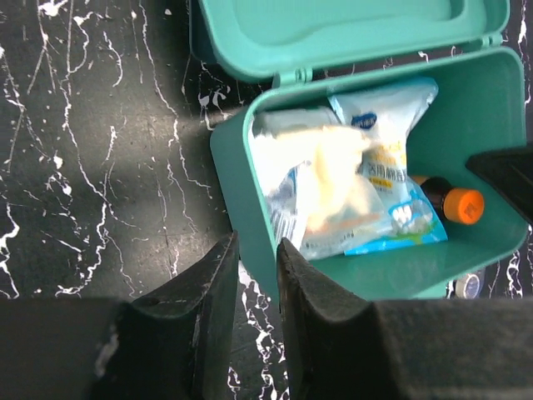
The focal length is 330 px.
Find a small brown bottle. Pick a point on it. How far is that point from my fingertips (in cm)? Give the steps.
Where the fingertips would meet: at (256, 243), depth: about 14.9 cm
Small brown bottle: at (455, 204), depth: about 26.9 cm
Ahead = object depth - fingertip depth = 26.9 - 14.9 = 12.0 cm
Right of the fingertips: about 16.4 cm
Down from the fingertips: about -1.7 cm
Straight-line distance = sqrt(ahead^2 + right^2 + down^2) = sqrt(12.0^2 + 16.4^2 + (-1.7)^2) = 20.4 cm
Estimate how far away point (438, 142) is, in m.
0.303
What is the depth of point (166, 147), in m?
0.274
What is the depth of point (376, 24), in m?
0.215
